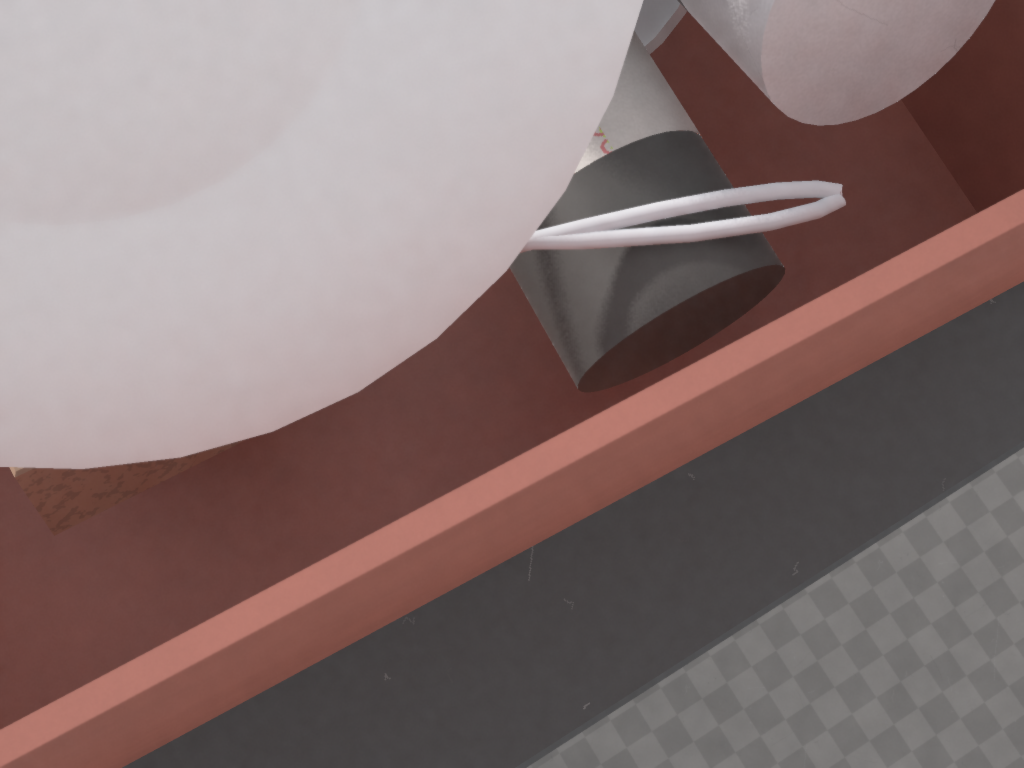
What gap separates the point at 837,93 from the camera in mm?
226

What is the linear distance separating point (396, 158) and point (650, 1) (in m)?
0.166

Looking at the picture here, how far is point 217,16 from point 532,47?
2.43 inches

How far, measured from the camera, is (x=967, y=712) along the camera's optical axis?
111.0cm

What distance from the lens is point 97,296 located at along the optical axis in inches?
8.52

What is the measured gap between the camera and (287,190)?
21.4cm

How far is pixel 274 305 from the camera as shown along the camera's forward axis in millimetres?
219

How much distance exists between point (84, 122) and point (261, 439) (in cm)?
13.8

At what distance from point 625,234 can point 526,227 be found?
0.094 ft

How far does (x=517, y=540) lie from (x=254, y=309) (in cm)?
8.8

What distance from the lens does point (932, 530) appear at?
115.2 cm

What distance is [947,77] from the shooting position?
32.1 centimetres

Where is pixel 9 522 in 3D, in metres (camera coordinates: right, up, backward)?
(-0.156, -0.043, -0.319)

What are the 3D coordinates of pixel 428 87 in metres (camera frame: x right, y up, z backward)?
(-0.017, 0.059, -0.206)

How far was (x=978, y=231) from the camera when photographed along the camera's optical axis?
16.3cm

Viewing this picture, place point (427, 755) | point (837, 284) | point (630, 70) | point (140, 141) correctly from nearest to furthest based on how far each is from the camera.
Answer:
point (140, 141), point (630, 70), point (427, 755), point (837, 284)

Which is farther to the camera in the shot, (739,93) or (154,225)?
(739,93)

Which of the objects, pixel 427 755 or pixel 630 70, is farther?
pixel 427 755

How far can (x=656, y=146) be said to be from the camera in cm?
24.5

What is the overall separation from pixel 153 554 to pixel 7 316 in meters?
0.123

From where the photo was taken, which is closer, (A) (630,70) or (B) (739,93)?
(A) (630,70)

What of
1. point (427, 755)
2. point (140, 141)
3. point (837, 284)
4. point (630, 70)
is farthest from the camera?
point (837, 284)

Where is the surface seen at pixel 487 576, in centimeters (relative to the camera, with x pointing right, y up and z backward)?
(-0.8, -6.0, -31.8)
